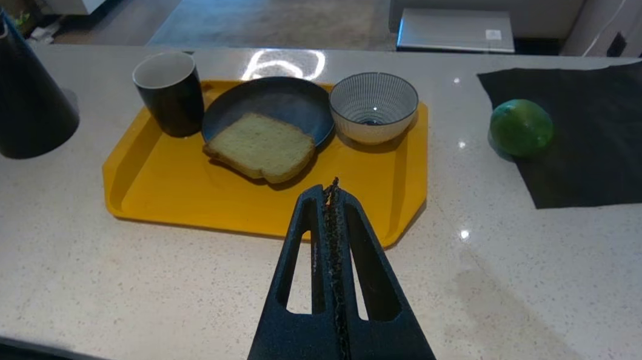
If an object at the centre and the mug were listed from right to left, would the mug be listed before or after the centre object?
after

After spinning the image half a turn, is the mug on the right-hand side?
yes

